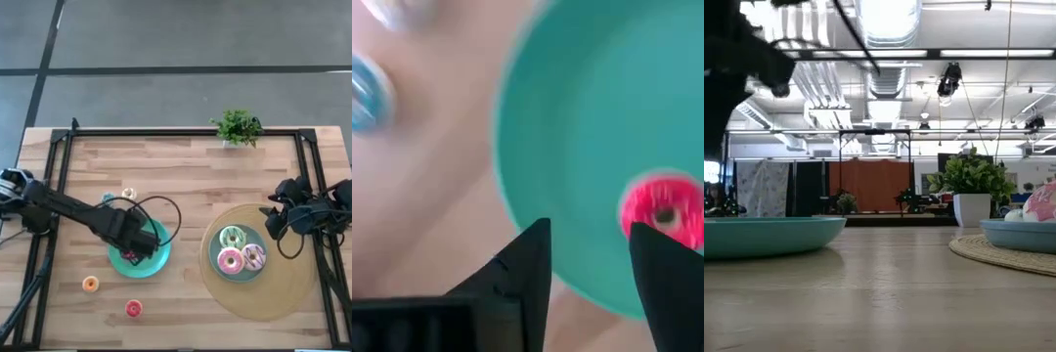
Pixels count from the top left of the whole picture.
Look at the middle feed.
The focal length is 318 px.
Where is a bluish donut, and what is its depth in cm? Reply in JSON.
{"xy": [352, 92], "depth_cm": 21.7}
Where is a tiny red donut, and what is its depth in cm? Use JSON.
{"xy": [666, 212], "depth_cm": 18.3}
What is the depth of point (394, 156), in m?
0.231
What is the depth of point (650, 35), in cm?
17.8
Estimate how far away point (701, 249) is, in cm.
19.5
